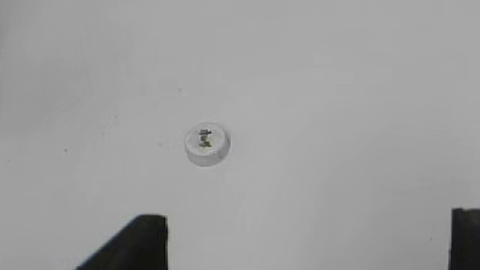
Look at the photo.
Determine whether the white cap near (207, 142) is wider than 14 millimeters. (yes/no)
yes
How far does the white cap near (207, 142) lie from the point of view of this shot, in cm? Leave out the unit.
40.8
